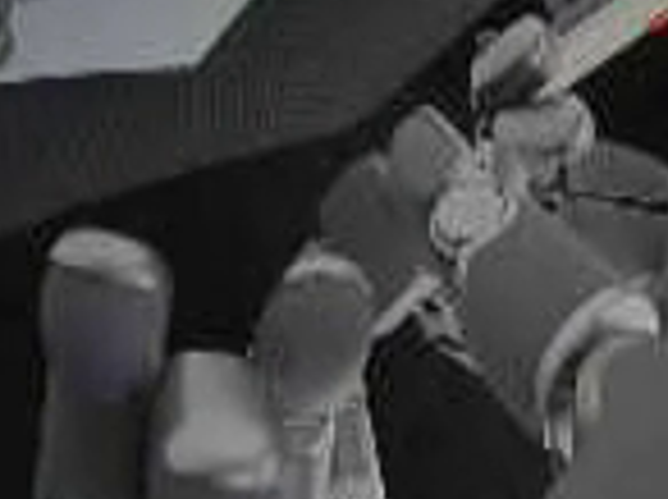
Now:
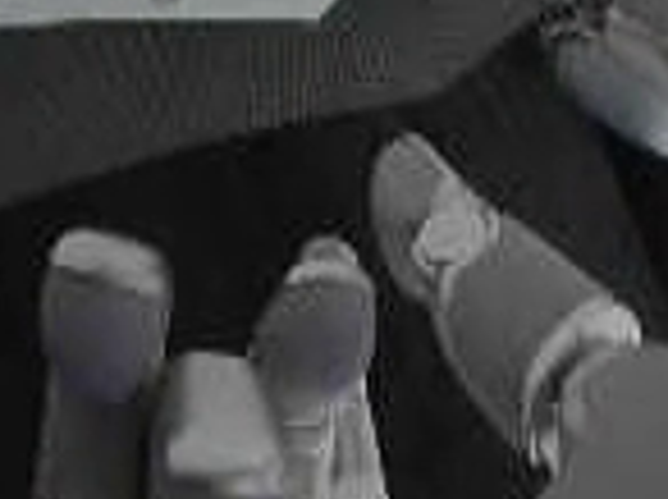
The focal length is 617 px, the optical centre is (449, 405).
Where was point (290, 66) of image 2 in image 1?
[173, 113]
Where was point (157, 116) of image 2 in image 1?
[26, 180]
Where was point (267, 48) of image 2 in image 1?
[141, 97]
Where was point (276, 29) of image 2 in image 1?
[148, 77]
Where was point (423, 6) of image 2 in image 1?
[317, 39]
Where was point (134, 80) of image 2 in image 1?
out of view
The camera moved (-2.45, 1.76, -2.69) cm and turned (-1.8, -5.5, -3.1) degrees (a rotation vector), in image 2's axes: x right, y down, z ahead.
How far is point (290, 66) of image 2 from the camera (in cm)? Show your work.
Match in image 1: (173, 113)
Lens distortion: too large to triangulate
Depth ≈ 39.2 cm
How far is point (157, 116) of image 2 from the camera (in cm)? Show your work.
Match in image 1: (26, 180)
Lens distortion: too large to triangulate
Depth ≈ 31.9 cm
